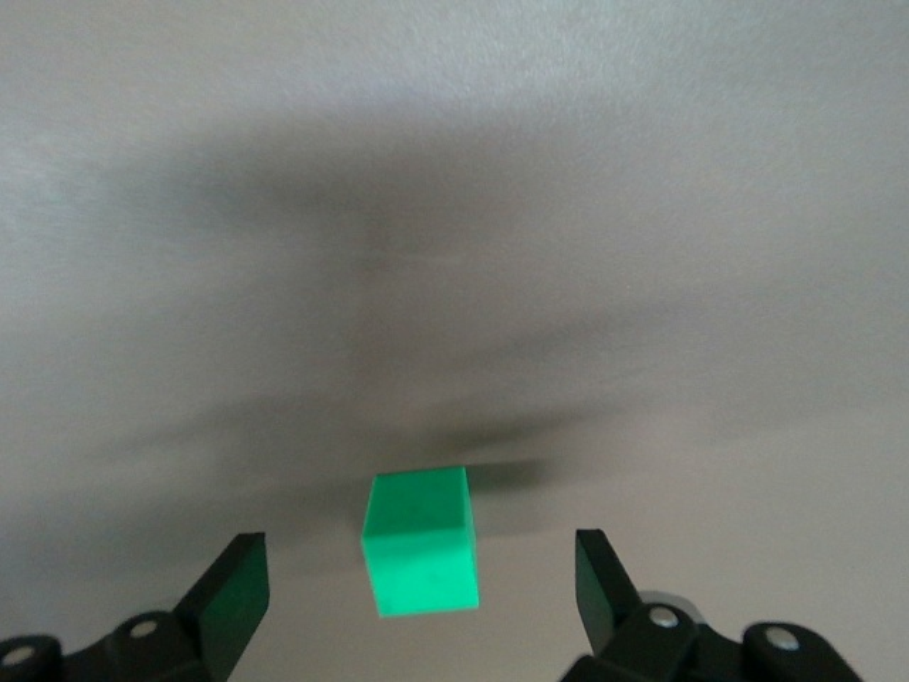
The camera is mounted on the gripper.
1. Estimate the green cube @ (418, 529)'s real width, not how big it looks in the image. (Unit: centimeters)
Roughly 3.6 centimeters.
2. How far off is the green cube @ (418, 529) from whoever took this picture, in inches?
Roughly 7.0 inches from the viewpoint.
